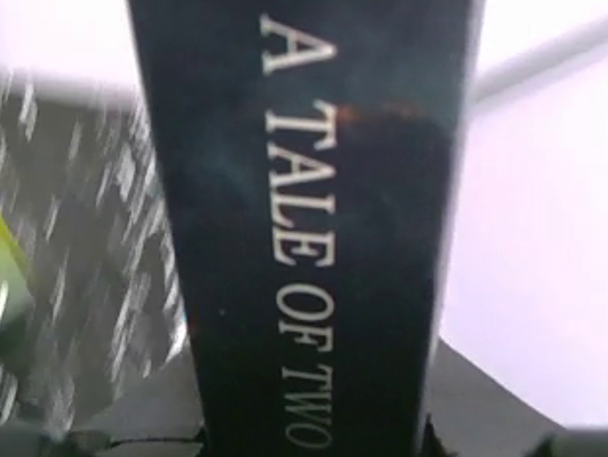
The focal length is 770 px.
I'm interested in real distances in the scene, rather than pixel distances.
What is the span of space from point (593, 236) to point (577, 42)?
204 millimetres

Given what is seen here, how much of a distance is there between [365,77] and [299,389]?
3.3cm

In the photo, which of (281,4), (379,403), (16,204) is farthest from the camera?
(16,204)

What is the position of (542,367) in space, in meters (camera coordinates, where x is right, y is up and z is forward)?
(0.270, -0.157, 0.862)

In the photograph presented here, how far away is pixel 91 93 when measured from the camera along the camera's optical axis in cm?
74.7

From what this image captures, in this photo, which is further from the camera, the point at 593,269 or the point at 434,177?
the point at 593,269

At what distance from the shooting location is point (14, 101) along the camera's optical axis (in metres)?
0.697

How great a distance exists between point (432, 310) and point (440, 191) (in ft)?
0.041

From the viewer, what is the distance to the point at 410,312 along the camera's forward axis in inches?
2.59

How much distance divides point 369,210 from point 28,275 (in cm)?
63.7

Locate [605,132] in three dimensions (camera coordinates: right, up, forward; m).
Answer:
(0.311, 0.099, 0.770)

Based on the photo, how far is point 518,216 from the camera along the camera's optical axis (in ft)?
2.735

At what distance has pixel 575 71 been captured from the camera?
2.529 ft

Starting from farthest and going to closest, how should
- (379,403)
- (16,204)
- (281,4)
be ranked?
(16,204)
(379,403)
(281,4)

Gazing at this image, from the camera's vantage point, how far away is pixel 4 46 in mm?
622

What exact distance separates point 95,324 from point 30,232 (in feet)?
0.321

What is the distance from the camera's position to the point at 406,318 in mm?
66

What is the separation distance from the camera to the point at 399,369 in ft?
0.230

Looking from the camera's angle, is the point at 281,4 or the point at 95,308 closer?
the point at 281,4

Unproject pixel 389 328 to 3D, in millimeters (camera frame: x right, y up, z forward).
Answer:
(8, -9, 67)

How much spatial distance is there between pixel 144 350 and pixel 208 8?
69.3 cm

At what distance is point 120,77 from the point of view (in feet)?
2.381
